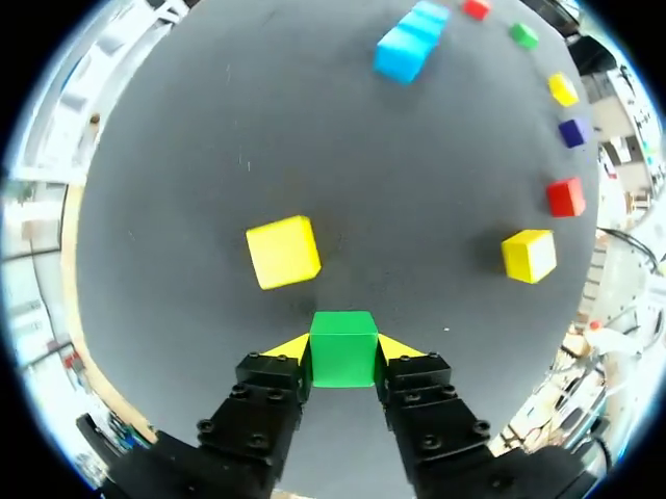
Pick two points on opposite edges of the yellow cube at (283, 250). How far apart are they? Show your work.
True size: about 3.2 cm
Edges: (276, 221), (292, 284)
Apparent size = sqrt((292 - 276)^2 + (284 - 221)^2) = 65 px
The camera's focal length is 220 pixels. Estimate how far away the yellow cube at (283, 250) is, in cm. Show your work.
Distance = focal length * true size / apparent size = 220 * 3.2 / 65 = 10.8 cm
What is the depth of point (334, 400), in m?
0.146
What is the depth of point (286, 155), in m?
0.128
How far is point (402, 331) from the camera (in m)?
0.140
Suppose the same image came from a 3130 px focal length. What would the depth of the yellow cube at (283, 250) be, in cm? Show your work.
Distance = focal length * true size / apparent size = 3130 * 3.2 / 65 = 154.1 cm
